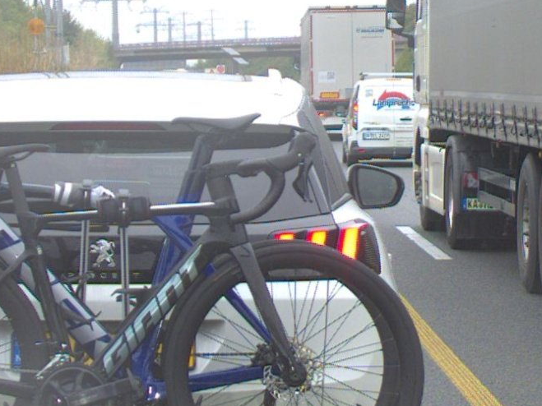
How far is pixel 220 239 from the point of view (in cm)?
725

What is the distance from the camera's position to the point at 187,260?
746 centimetres

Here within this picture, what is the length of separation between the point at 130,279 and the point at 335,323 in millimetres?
637

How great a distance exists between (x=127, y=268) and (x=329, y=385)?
28.4 inches

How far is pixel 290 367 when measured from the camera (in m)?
7.48

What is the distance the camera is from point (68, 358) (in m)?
7.62

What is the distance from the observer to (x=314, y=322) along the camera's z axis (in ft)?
26.0

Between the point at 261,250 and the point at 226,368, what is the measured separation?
724 mm

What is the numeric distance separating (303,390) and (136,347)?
0.51m

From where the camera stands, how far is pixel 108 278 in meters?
7.72

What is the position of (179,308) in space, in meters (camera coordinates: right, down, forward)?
(-0.23, 0.27, 7.13)

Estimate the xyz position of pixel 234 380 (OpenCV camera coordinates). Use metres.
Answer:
(-0.10, 0.49, 7.82)

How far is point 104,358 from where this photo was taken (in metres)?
7.43

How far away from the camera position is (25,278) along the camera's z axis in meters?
7.45

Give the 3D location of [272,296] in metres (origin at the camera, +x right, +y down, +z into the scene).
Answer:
(0.00, 0.24, 7.28)

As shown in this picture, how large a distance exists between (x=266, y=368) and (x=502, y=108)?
53.5ft

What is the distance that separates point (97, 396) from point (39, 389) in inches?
26.4

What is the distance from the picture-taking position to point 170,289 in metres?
7.68
